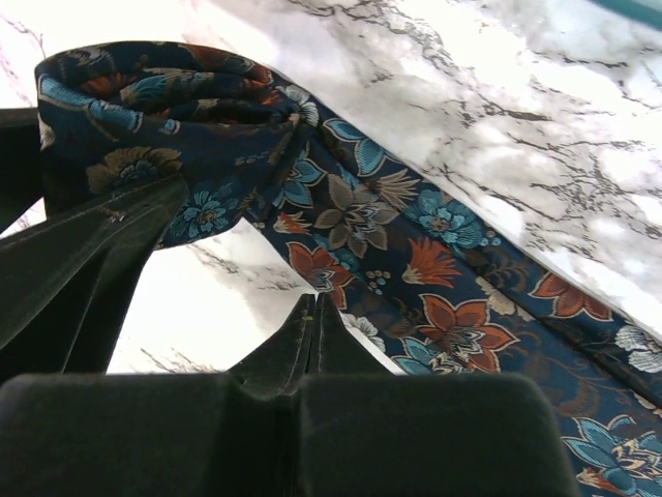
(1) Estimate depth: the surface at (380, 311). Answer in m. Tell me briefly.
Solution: That's 0.169 m.
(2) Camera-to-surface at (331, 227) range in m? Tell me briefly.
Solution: Approximately 0.164 m.
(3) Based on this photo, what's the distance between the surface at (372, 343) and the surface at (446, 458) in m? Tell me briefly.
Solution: Roughly 0.148 m in a straight line.
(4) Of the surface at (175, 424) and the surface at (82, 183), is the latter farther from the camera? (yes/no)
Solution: Yes
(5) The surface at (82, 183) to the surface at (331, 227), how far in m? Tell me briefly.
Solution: It comes to 0.088 m.
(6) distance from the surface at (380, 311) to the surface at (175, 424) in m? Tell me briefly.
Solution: Straight line: 0.141 m.
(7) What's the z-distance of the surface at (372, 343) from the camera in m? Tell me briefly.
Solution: Somewhere near 0.175 m.
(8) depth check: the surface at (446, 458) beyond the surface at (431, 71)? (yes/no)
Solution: No
